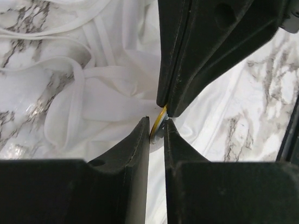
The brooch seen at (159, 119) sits 2 centimetres from the gripper's fingertips.
